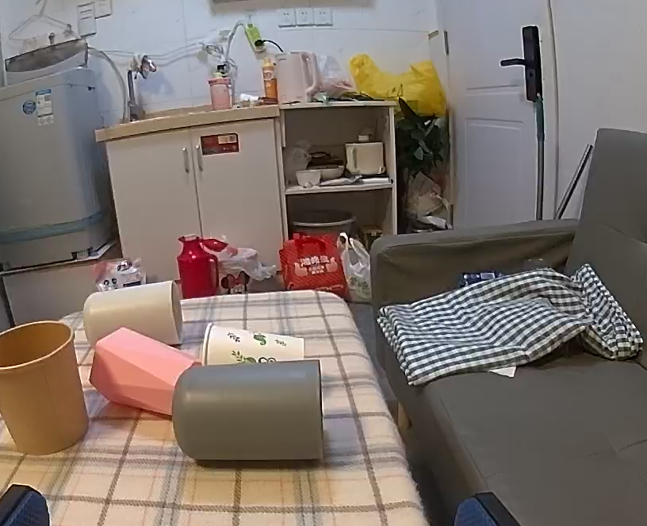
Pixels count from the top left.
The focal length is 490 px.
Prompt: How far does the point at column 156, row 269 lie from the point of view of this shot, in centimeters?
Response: approximately 198.7 cm

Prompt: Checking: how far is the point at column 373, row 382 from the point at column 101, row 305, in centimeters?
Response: approximately 29.1 cm

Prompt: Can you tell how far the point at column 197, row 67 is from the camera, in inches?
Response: approximately 84.9 in

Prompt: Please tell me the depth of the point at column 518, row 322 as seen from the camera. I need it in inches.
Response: approximately 35.3 in

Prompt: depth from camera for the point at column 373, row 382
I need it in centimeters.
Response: approximately 43.1 cm

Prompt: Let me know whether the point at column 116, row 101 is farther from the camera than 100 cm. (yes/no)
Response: yes

